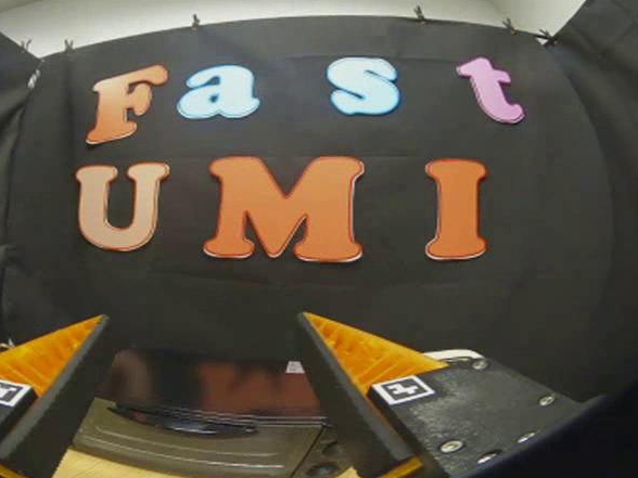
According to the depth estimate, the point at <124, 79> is 850 millimetres from the camera.
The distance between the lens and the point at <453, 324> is 818 millimetres.
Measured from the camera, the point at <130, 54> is 859 millimetres away.
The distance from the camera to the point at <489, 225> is 830 millimetres.
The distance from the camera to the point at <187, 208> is 826 millimetres.
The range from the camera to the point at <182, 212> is 824 millimetres.
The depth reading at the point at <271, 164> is 835 millimetres.
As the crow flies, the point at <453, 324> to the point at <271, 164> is 641 millimetres.
